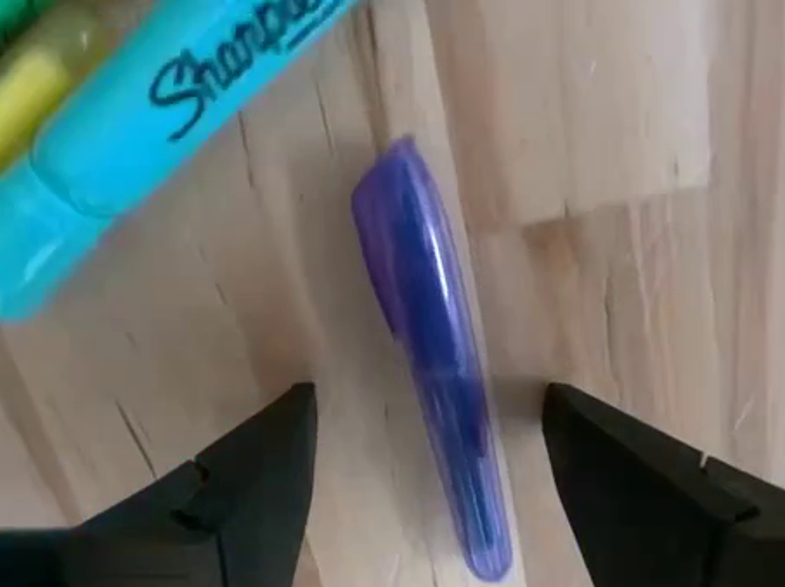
how much do we translate the arm in the plane normal to the approach direction to target the teal marker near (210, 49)
(in centimeters) Round it.
left: 3 / up: 6

